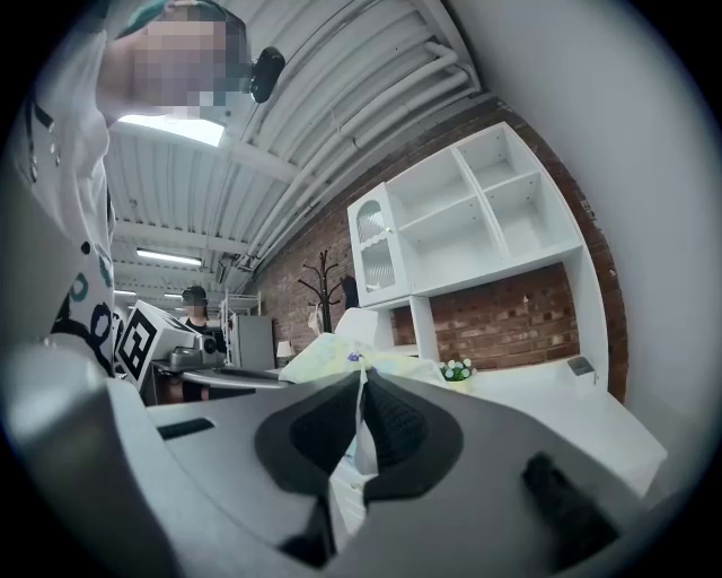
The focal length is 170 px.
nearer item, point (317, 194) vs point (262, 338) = point (317, 194)
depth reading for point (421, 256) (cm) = 98
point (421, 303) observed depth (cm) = 81
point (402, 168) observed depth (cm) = 122
